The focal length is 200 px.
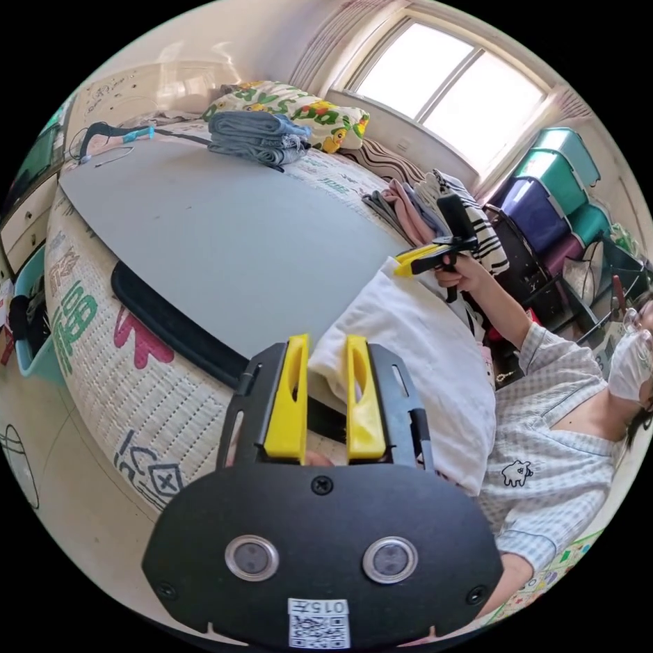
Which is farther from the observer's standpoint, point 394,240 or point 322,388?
point 394,240

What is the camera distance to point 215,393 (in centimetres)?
13.3

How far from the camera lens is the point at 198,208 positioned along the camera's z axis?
0.227 meters

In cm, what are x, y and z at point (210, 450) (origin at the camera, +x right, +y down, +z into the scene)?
(-8.5, 9.0, 11.0)

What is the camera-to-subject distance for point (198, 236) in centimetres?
20.0

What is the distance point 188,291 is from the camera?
160mm

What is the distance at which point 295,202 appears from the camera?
339mm

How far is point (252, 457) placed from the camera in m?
0.055

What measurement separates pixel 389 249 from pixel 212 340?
1.200 ft

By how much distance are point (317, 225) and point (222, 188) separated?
0.655 feet

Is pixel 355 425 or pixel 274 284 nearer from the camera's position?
pixel 355 425

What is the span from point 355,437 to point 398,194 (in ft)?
2.112

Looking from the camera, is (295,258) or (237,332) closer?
(237,332)

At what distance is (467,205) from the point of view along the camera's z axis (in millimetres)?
405

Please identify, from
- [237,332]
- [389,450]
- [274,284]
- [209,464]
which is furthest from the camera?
[274,284]

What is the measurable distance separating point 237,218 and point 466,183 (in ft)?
5.748

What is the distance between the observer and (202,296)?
16.4 centimetres

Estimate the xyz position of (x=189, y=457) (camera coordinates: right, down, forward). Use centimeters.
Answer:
(-10.1, 9.5, 10.1)

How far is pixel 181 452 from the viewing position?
10.0 centimetres

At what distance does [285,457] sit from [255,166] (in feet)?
1.955

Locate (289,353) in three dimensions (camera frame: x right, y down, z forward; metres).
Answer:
(-0.020, 0.014, 0.102)

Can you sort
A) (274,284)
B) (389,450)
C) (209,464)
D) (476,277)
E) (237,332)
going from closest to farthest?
(389,450) < (209,464) < (237,332) < (274,284) < (476,277)

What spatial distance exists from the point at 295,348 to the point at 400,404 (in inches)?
2.44
